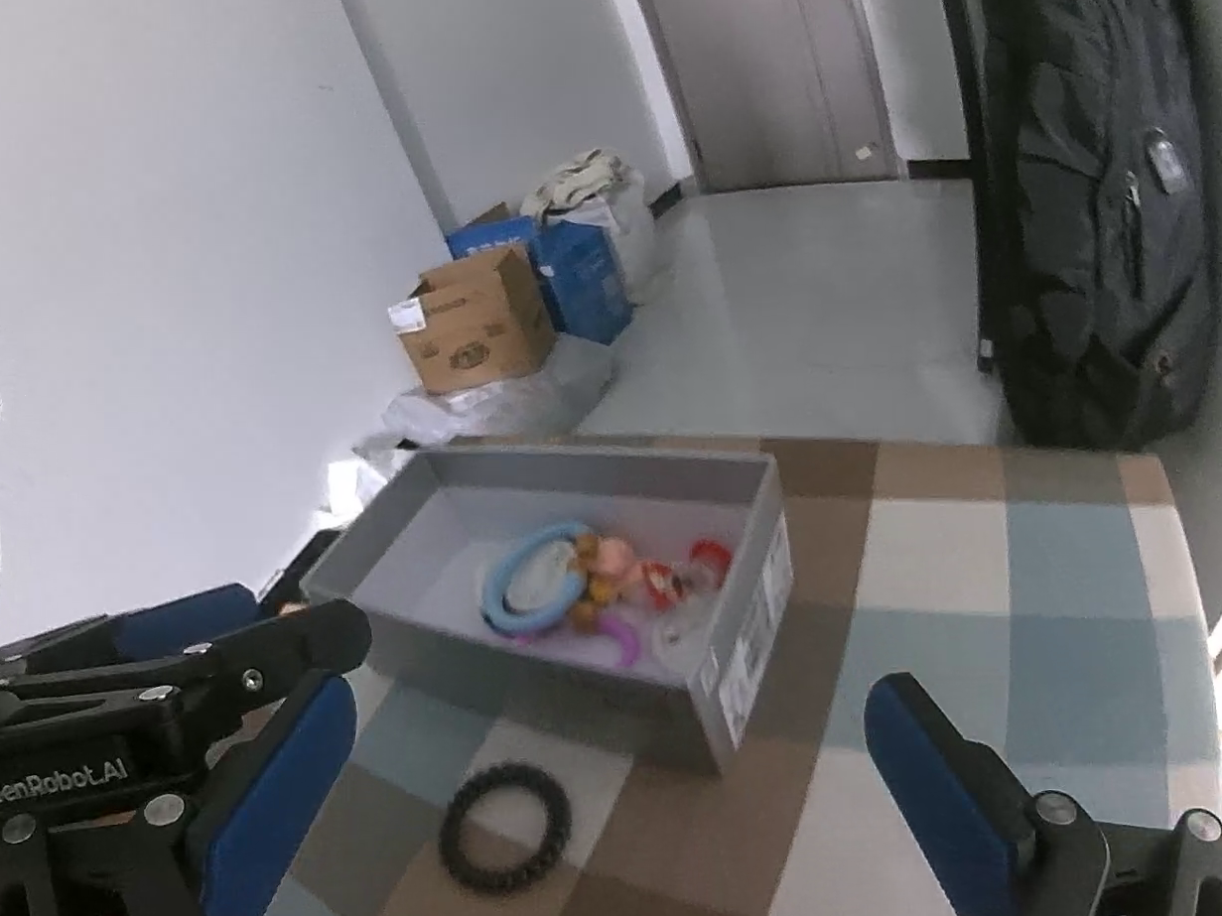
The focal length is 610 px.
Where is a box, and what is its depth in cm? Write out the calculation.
Position in the image: (473, 326)
Endpoints: (405, 349), (541, 299)
Size in the image = √((541 - 405)² + (349 - 299)²) = 145 px
Actual size ≈ 28.7 cm
Depth = focal length · actual size / size in the image = 610 · 28.7 / 145 = 120.7 cm
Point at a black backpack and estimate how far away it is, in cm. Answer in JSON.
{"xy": [1101, 267], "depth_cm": 27.5}
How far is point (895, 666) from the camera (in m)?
0.197
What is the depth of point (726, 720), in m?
0.181
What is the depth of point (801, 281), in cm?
144.2
